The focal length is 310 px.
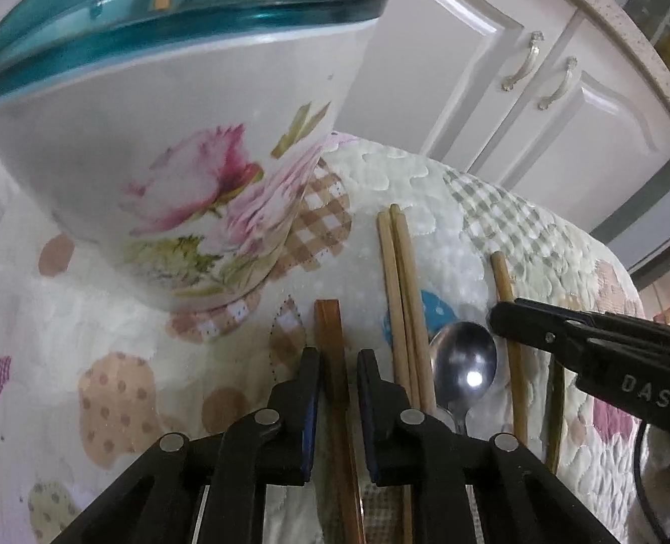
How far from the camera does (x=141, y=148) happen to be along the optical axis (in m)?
0.040

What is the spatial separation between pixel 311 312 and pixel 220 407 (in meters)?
0.056

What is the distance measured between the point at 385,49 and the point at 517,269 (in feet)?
0.978

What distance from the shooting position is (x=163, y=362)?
108mm

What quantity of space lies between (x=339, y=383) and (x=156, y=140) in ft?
0.344

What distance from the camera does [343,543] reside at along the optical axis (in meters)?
0.086

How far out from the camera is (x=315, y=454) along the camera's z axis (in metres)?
0.104

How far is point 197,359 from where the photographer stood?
11.2 cm

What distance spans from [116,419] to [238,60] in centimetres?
12.7

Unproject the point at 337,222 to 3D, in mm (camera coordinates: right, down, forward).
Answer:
(1, -26, 161)

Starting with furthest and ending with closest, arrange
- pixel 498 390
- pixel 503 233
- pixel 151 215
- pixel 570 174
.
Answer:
1. pixel 570 174
2. pixel 503 233
3. pixel 498 390
4. pixel 151 215

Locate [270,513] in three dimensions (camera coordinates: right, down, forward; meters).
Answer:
(-0.024, 0.090, 0.088)

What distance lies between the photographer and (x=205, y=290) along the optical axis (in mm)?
103

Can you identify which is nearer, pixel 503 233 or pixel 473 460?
pixel 473 460

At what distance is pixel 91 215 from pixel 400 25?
371 mm

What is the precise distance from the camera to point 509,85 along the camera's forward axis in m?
0.316

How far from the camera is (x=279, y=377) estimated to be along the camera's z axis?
0.117 meters

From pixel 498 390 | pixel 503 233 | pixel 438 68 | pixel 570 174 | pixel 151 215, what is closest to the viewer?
pixel 151 215

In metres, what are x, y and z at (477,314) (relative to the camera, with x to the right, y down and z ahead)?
(0.077, 0.022, 0.154)

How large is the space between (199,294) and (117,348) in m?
0.049

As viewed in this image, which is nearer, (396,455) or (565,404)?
(396,455)

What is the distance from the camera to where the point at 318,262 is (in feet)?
0.481

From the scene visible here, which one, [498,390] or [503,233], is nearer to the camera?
[498,390]
